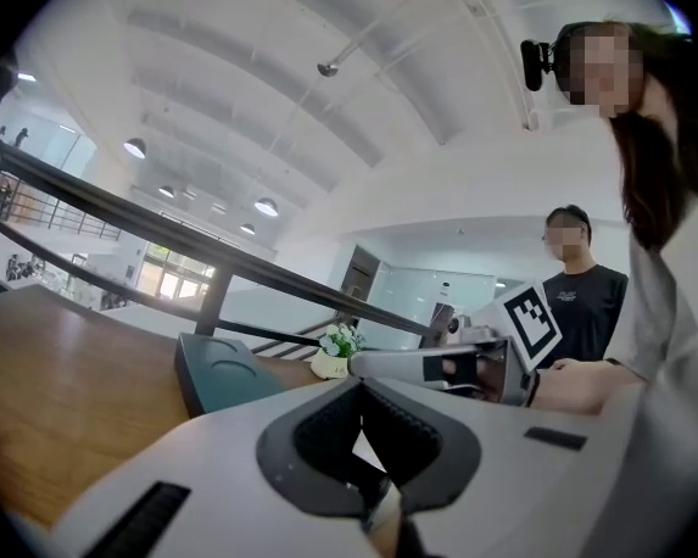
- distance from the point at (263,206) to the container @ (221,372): 13 ft
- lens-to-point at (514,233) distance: 5 ft
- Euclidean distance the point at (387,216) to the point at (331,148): 6 ft
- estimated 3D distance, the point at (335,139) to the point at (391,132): 3 ft
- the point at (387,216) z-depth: 9 ft
